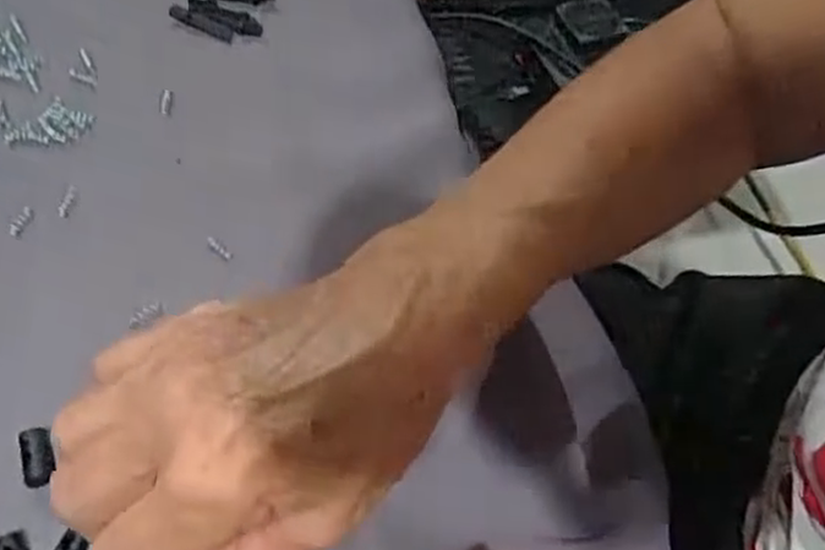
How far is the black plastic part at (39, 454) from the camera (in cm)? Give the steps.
Edge pixels: (32, 427), (40, 488)
Real size ≈ 2.0 cm
Size in pixels = sqrt((40 - 32)^2 + (488 - 427)^2) = 62 px
Focal length ≈ 870 px
Distance = focal length * real size / size in pixels = 870 * 2.0 / 62 = 28.1 cm
